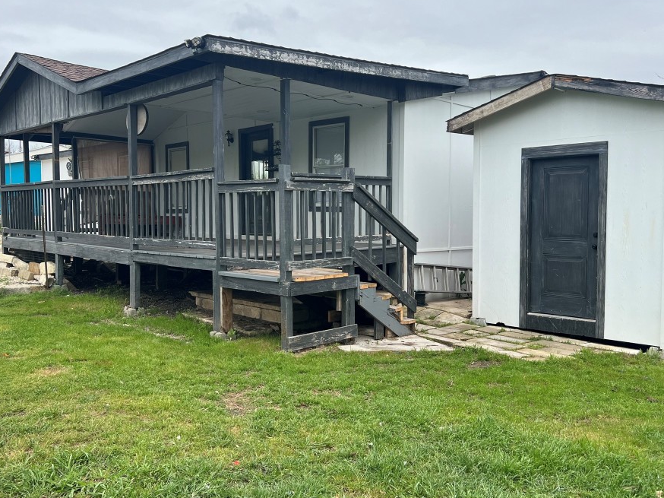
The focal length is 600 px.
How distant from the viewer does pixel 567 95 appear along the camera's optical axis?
676cm

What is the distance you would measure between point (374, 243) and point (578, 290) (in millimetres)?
2695

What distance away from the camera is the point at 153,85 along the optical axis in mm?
8027

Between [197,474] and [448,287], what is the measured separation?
22.8ft

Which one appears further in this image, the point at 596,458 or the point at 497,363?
the point at 497,363

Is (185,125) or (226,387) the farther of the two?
(185,125)

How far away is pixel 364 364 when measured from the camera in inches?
219

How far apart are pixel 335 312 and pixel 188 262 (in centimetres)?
196

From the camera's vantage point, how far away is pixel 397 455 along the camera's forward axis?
10.8 ft

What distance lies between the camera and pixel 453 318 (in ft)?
26.3

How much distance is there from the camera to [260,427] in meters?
3.78

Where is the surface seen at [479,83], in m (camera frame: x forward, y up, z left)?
(9.55, 2.64, -2.34)

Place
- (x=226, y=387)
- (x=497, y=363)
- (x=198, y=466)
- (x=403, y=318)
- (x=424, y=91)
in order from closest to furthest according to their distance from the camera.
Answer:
(x=198, y=466) → (x=226, y=387) → (x=497, y=363) → (x=403, y=318) → (x=424, y=91)

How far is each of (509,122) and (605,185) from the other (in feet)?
4.61

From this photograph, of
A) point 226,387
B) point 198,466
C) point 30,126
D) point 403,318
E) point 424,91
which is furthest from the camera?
point 30,126

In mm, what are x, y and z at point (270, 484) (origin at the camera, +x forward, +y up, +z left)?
(2959, -1162, 306)

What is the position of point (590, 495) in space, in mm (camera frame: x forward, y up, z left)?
(2870, -1177, -1237)

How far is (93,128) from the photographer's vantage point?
12.2 m

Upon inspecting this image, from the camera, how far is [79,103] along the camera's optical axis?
983cm

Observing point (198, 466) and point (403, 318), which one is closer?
point (198, 466)

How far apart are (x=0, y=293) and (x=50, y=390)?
5870 millimetres

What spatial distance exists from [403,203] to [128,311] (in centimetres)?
417

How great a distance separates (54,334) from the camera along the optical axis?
672 cm
